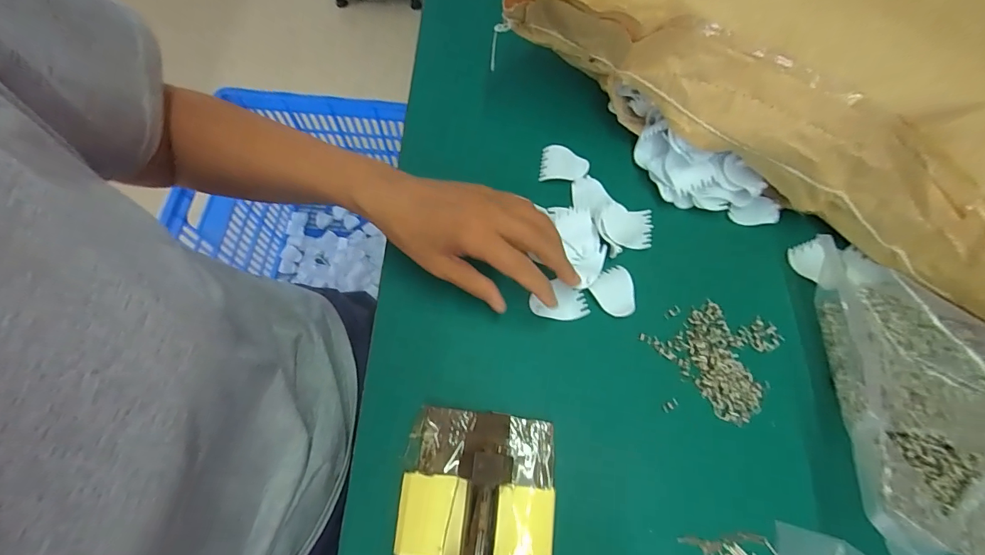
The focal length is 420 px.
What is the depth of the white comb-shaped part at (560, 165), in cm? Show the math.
Edges: (540, 165), (590, 165)
True size ≈ 5.0 cm
Size in the image = 590 - 540 = 50 px
Depth = focal length * true size / size in the image = 420 * 5.0 / 50 = 42.0 cm
